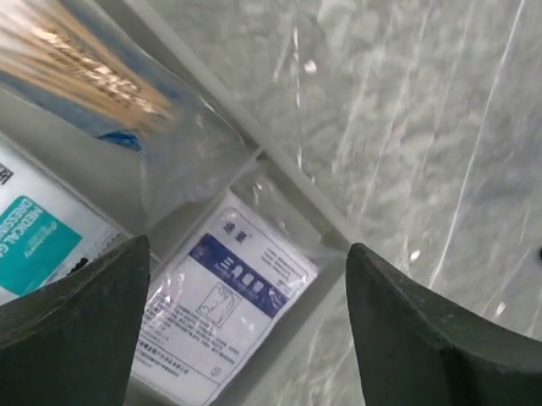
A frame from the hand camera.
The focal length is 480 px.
Seen from the camera, the white printed packet at column 236, row 275 lies at a depth of 23 centimeters.
The maximum extent of the white printed packet at column 236, row 275 is roughly 9 centimeters.
